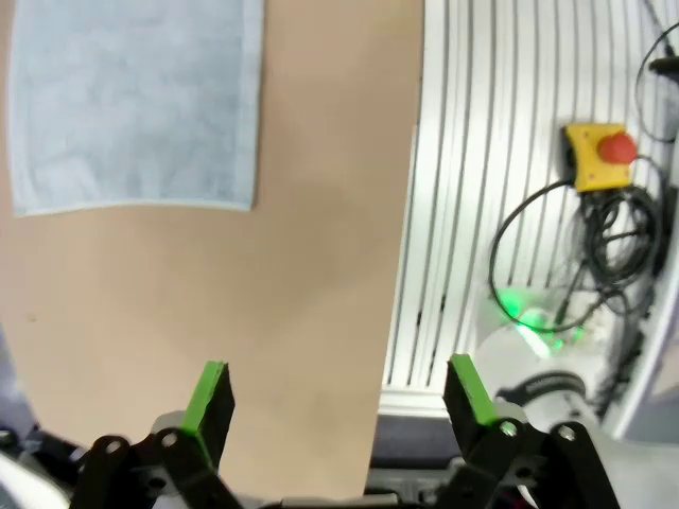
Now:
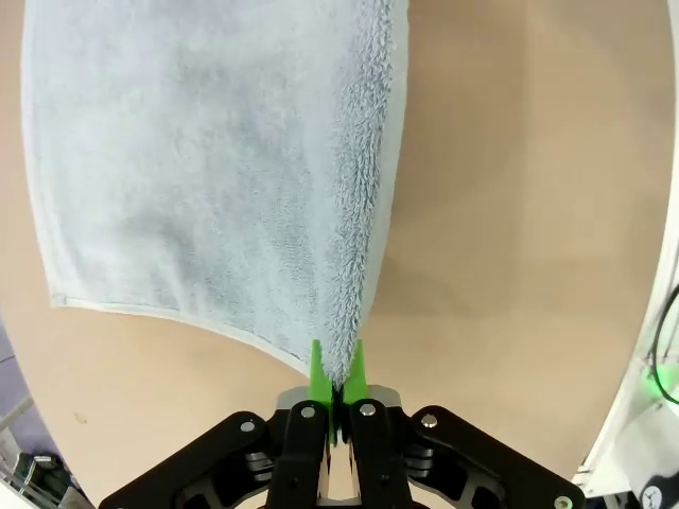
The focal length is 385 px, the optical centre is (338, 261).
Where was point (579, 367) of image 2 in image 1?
[352, 243]
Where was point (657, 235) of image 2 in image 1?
[400, 142]
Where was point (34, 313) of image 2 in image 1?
[0, 228]
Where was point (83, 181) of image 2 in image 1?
[44, 126]
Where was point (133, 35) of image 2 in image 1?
[81, 34]
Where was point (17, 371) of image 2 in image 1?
out of view
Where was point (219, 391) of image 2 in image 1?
[117, 267]
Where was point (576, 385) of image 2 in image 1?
[354, 259]
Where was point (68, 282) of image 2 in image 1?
[27, 198]
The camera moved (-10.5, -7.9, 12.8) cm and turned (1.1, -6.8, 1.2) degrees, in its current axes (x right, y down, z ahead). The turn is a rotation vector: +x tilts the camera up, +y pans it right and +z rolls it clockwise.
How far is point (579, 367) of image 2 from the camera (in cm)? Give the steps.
Match in image 1: (352, 243)
Lens distortion: too large to triangulate
Depth by eye ≈ 21.1 cm
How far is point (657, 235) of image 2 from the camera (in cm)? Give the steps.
Match in image 1: (400, 142)
Lens distortion: too large to triangulate
Depth by eye ≈ 17.4 cm
